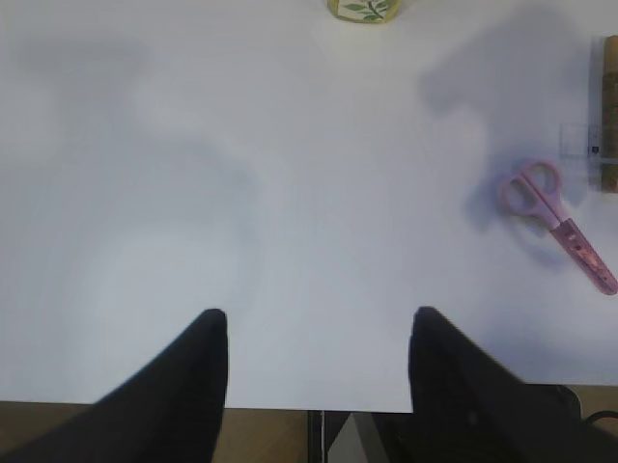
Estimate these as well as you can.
### If this photo were rotated 180 degrees, would the pink scissors near (546, 207) end up left of centre?
yes

### After turning this image 90 degrees to the right, is the pink scissors near (546, 207) in the bottom or top half?
bottom

### Seen from the wrist camera, if a straight sideways move brings the gripper against the bottle near (377, 13), which side of the bottle near (377, 13), right or left, stays untouched?
right

